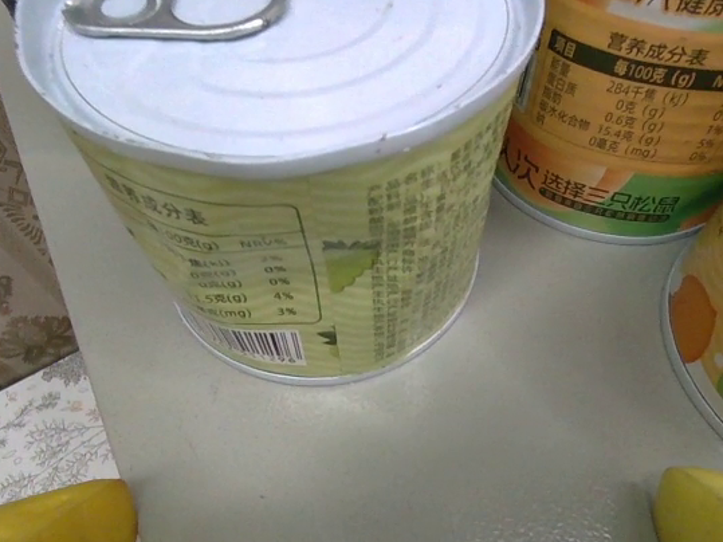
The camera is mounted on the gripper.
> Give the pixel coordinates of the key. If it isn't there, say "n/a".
n/a
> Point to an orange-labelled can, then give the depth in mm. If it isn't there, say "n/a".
column 648, row 106, 96 mm
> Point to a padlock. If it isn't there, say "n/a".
n/a
